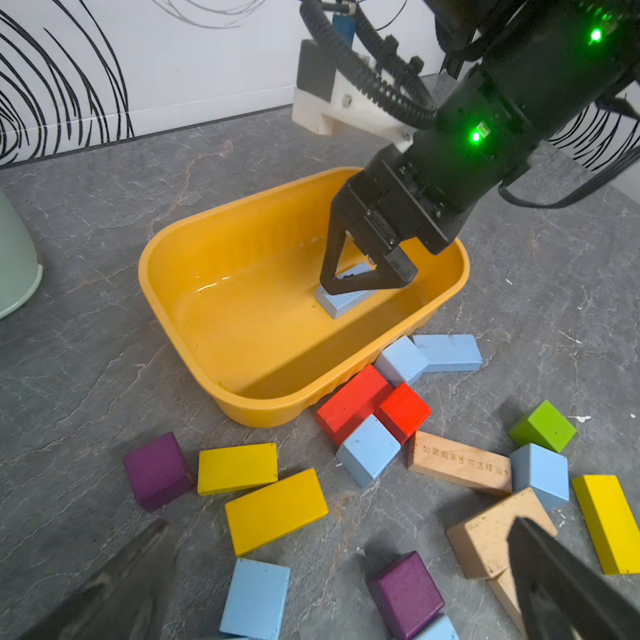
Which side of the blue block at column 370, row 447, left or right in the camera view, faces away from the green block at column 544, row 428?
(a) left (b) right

a

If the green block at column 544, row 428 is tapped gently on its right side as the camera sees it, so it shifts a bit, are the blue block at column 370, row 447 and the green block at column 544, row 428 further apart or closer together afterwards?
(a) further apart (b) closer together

b

